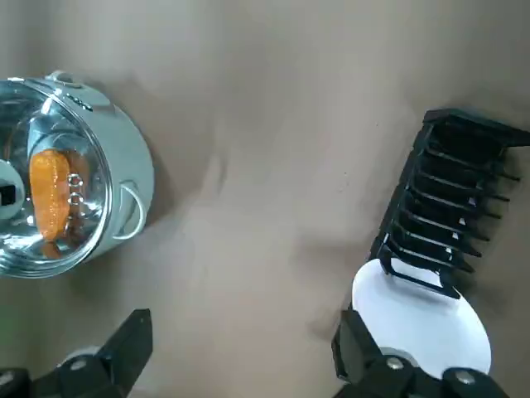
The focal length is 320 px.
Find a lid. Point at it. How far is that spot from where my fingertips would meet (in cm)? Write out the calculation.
Where the fingertips would meet: at (248, 312), depth ≈ 15.6 cm
Lid: at (54, 169), depth ≈ 43.2 cm
Ahead = object depth - fingertip depth = 43.2 - 15.6 = 27.6 cm
Right of the fingertips ≈ -27.9 cm
Down from the fingertips ≈ -9.7 cm
Straight-line distance = √(ahead² + right² + down²) = √(27.6² + (-27.9)² + (-9.7)²) = 40.4 cm
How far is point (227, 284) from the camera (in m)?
0.535
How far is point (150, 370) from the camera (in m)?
0.585
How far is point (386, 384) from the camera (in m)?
0.086
